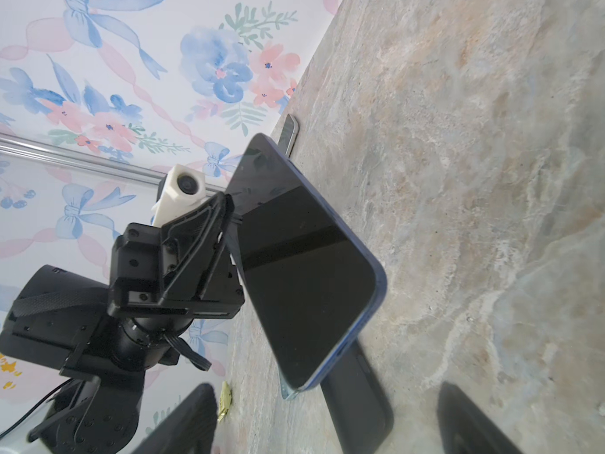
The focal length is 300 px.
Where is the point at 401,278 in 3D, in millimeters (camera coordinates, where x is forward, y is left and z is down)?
(253, -88, 43)

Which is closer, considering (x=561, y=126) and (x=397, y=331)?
(x=561, y=126)

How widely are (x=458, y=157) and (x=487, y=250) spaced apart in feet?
0.241

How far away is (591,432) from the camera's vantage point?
0.410 feet

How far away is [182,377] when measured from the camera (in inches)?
28.91

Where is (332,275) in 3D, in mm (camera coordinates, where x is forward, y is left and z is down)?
(131, -14, 21)

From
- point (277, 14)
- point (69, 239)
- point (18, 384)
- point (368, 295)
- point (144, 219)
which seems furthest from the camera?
point (144, 219)

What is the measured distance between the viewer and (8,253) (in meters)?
0.686

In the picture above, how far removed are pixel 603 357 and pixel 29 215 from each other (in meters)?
0.982

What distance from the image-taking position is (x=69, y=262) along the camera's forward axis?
72.8cm

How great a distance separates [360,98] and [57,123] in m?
0.733

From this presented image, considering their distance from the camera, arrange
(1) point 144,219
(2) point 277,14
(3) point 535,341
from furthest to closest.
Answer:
(1) point 144,219 > (2) point 277,14 > (3) point 535,341

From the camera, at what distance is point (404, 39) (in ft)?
0.998

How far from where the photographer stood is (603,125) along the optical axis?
14.1 cm

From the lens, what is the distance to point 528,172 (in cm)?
17.0

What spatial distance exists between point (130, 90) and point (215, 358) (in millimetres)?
610

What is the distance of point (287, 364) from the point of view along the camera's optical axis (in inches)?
5.48

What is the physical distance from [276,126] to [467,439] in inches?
26.98

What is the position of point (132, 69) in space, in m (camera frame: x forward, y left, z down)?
(0.620, 0.332, -0.291)

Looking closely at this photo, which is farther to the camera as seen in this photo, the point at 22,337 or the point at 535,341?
the point at 22,337

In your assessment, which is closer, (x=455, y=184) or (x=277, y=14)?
(x=455, y=184)

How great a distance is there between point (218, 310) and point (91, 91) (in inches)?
25.03

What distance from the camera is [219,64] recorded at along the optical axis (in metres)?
0.604
